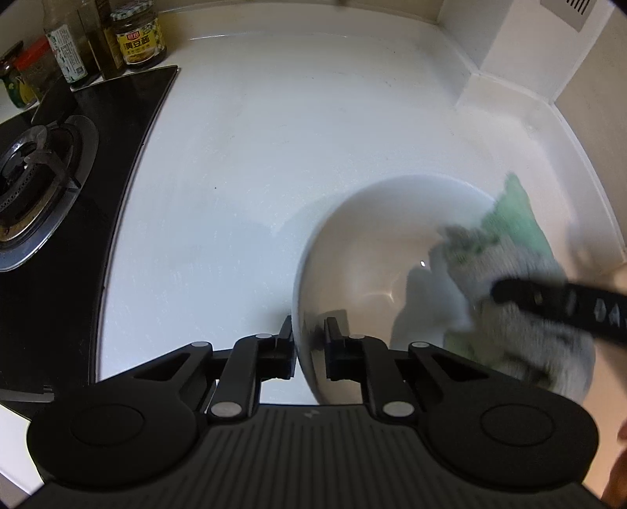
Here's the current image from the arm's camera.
### Estimate the true distance between point (396, 377) and point (457, 49). Report lengths in mm.
~384 millimetres

### Looking at this photo, what's the depth of point (72, 318), in mm?
That's 157 millimetres.

### What's the as-the-crow-flies distance from point (445, 291) to point (198, 214), in mm?
approx 185 millimetres

### Is the distance from the camera to point (445, 291) smaller than the distance from the camera to point (396, 377)? Return a boolean.
false

### Estimate the true distance between point (319, 59) and point (353, 209). Report lengths in mm.
Best guess: 249 millimetres.

### How far does point (353, 209) lie from the point of view of this shot, in mm?
The camera is 165 millimetres from point (353, 209).

